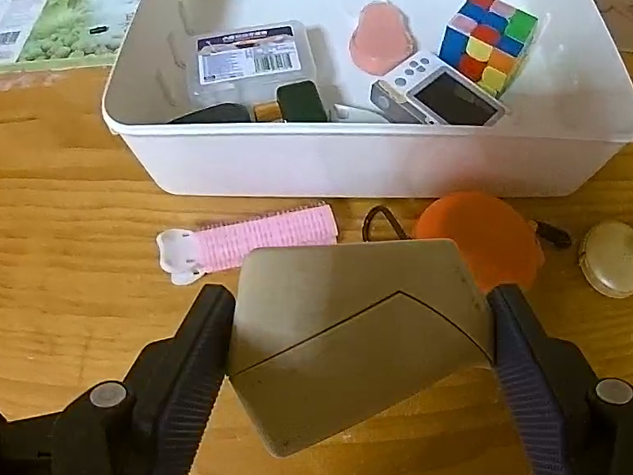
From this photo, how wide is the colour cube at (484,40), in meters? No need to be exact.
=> 0.05 m
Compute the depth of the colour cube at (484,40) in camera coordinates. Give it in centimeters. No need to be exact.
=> 32 cm
